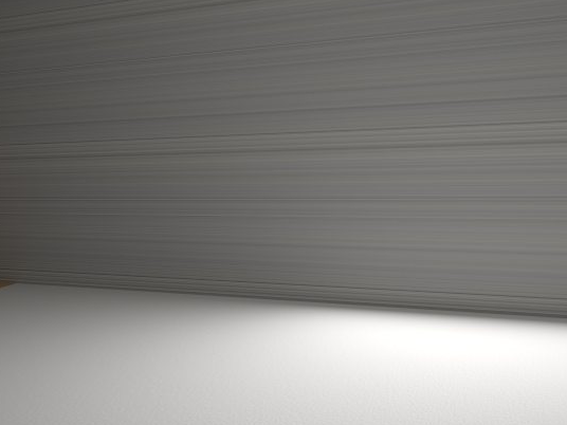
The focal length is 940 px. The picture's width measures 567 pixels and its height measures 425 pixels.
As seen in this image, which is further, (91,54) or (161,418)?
(91,54)

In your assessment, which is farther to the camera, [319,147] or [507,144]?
[319,147]

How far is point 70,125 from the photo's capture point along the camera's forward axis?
6037mm

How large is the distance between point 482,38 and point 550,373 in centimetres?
172

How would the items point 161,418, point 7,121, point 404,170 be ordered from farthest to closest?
point 7,121 > point 404,170 > point 161,418

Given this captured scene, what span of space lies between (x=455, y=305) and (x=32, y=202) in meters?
2.96

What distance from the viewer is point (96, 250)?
6.07 meters

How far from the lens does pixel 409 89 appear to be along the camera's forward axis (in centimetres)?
491

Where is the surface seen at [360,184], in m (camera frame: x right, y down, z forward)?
(0.42, -0.16, 5.12)

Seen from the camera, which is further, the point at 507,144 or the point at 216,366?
the point at 507,144

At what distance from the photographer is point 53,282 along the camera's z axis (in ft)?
20.6

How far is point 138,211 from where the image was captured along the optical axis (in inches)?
231

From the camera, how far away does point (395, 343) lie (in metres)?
4.43

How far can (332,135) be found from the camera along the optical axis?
5.16m

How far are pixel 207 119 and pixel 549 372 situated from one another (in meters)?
2.53

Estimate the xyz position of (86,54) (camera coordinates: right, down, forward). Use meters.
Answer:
(-1.27, -1.02, 5.90)

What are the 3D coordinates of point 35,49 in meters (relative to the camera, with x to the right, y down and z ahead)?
(-1.65, -1.09, 6.09)

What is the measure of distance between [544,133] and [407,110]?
2.32 ft

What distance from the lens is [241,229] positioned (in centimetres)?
552

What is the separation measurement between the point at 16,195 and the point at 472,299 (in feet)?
10.5

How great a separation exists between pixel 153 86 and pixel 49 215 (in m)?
1.24

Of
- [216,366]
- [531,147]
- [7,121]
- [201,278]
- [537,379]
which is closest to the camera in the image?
[537,379]

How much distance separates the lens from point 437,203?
4932 mm
